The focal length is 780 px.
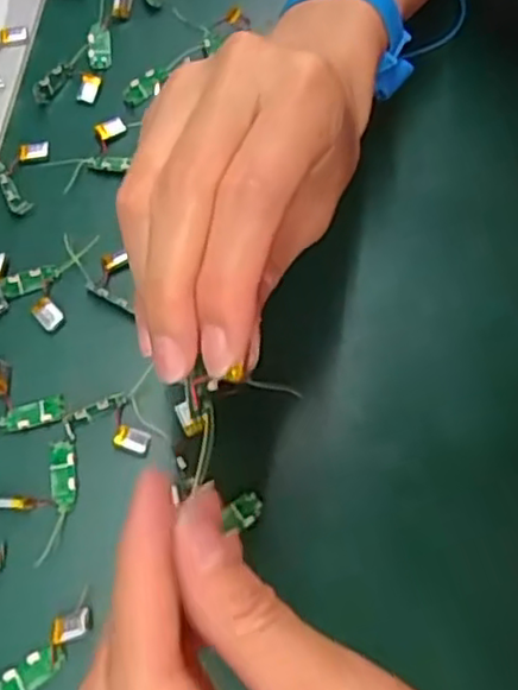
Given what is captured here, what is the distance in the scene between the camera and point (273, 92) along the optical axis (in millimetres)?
209

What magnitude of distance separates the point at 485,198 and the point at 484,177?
0.011 metres

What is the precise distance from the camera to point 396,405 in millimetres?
372

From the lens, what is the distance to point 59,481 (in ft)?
1.151

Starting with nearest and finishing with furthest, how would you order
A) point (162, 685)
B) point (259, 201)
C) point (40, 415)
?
point (162, 685) < point (259, 201) < point (40, 415)

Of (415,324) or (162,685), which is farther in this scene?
(415,324)

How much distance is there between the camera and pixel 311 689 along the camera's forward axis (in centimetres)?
19.0

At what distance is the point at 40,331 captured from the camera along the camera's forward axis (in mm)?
366

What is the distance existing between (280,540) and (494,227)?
0.179 m

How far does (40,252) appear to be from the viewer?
37.4 centimetres

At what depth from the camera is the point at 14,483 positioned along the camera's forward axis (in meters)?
0.350

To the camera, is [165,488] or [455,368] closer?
[165,488]

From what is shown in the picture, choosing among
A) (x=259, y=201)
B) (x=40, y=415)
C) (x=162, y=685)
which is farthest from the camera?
(x=40, y=415)

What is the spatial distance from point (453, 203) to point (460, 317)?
57 millimetres

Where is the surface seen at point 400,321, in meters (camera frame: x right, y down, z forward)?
(0.068, -0.013, 0.377)

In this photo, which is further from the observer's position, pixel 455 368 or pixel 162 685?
pixel 455 368

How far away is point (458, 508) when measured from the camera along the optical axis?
0.363m

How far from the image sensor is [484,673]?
1.129 ft

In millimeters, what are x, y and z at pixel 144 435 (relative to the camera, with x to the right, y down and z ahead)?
(-50, 37, 354)

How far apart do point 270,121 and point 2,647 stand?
243 millimetres

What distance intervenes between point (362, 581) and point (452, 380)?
0.097 metres

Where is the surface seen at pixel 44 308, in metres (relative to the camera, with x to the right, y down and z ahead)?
(-0.100, -0.018, 0.365)

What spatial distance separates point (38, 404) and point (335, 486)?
5.40 inches
